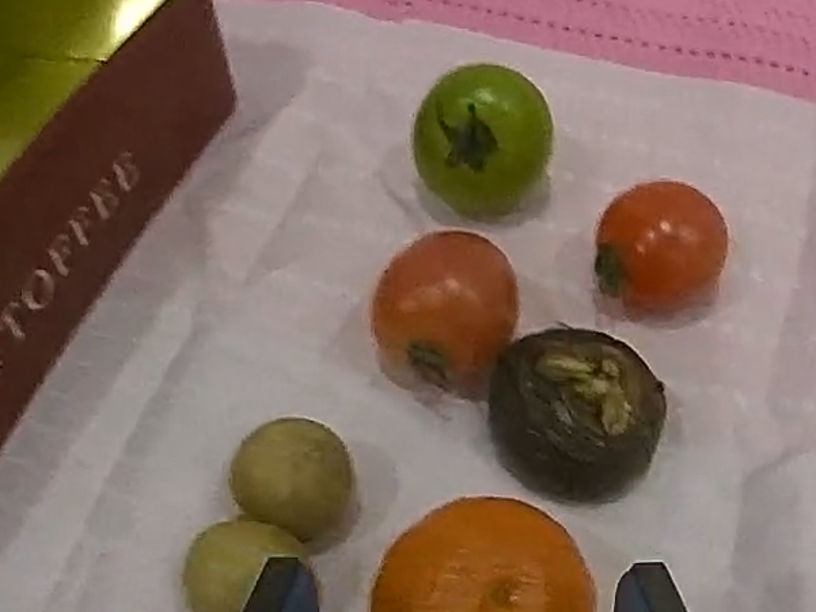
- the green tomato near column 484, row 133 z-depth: 19.6cm
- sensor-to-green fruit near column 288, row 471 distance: 15.7cm
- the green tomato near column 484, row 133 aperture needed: 3.4cm
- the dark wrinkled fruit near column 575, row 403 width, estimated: 3.6cm
